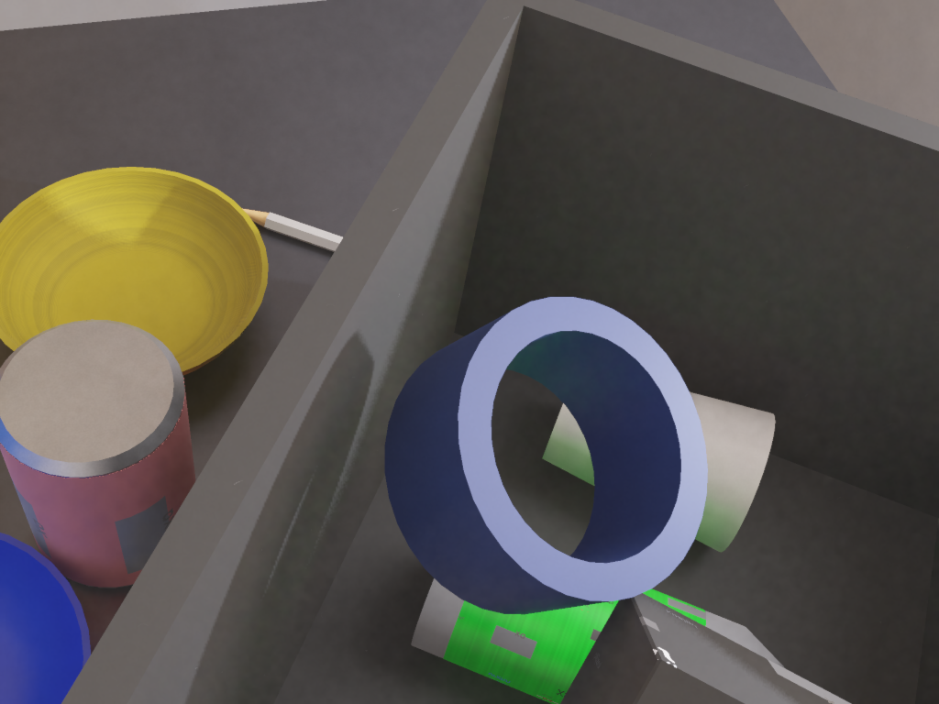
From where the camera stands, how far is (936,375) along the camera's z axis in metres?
0.518

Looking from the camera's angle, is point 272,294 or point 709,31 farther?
point 709,31

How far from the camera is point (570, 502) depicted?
0.570 metres

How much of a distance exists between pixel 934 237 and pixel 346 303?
0.253 metres

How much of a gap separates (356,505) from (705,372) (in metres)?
0.190

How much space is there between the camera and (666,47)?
0.443m

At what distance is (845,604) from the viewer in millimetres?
558

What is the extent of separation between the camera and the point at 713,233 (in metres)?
0.500

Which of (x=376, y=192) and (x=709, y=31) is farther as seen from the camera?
(x=709, y=31)

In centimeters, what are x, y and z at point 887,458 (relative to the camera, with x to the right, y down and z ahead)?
(21.0, 5.4, 57.3)

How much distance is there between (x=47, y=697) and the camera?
47.2 centimetres

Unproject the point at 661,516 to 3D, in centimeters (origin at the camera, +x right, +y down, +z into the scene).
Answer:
(6.4, 5.5, 38.0)

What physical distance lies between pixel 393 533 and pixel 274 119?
28.9 cm

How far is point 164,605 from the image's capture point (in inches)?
11.30

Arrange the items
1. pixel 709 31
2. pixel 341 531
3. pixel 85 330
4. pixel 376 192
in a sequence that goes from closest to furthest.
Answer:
pixel 376 192 → pixel 85 330 → pixel 341 531 → pixel 709 31

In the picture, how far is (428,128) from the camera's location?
15.71 inches

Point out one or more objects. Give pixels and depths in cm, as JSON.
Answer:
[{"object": "can", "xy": [96, 445], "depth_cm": 43.3}]
